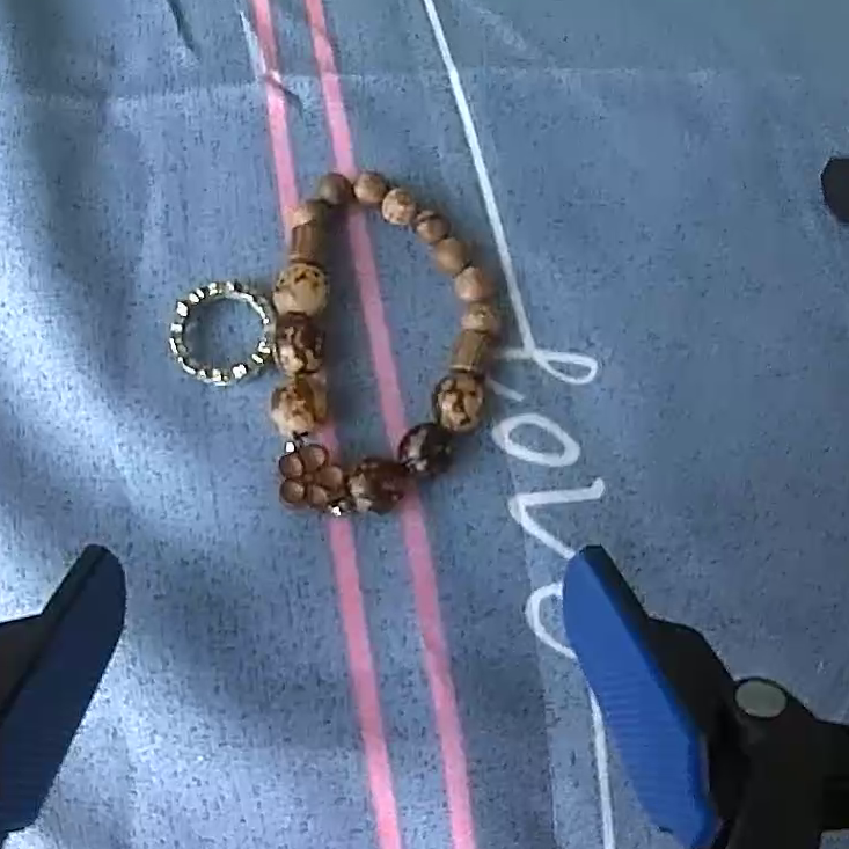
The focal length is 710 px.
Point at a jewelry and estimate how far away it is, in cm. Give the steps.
Position in the image: (312, 481)
Opposite edges: (273, 340), (492, 347)
Apparent span = √((492 - 273)² + (347 - 340)²) = 219 px
True span ≈ 4.5 cm
Distance = focal length × true span / apparent span = 710 × 4.5 / 219 = 14.6 cm
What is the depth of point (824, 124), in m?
0.169
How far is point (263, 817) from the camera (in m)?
0.118
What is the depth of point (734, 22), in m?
0.180
